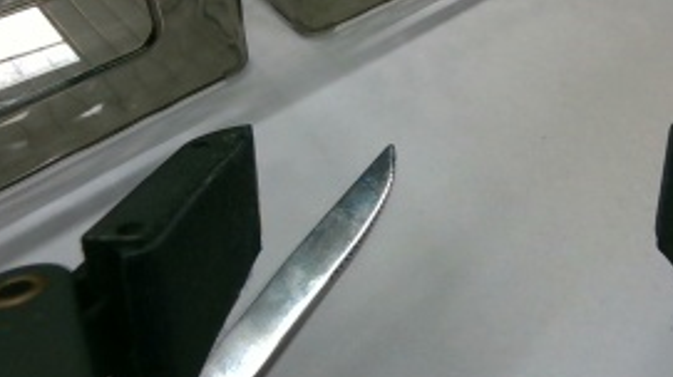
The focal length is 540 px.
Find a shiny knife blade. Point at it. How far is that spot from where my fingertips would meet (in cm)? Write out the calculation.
Where the fingertips would meet: pixel (463, 152), depth ≈ 11.4 cm
Shiny knife blade: pixel (254, 341), depth ≈ 14.9 cm
Ahead = object depth − fingertip depth = 14.9 − 11.4 = 3.5 cm
Right of the fingertips ≈ -5.5 cm
Down from the fingertips ≈ 5.5 cm
Distance = √(ahead² + right² + down²) = √(3.5² + (-5.5)² + 5.5²) = 8.5 cm
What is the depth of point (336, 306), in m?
0.159
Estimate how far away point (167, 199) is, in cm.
7.2
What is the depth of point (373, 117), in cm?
20.9
